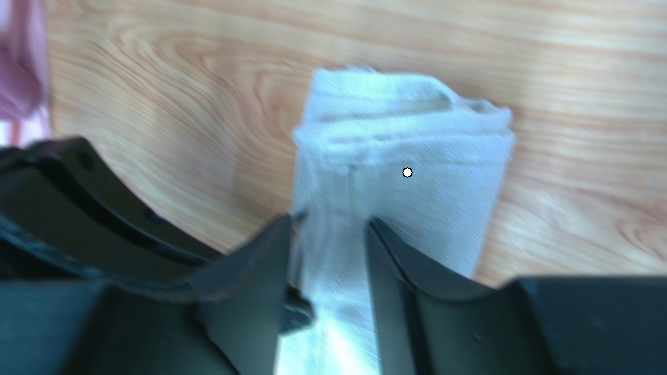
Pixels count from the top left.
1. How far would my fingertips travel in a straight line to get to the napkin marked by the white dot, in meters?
0.042 metres
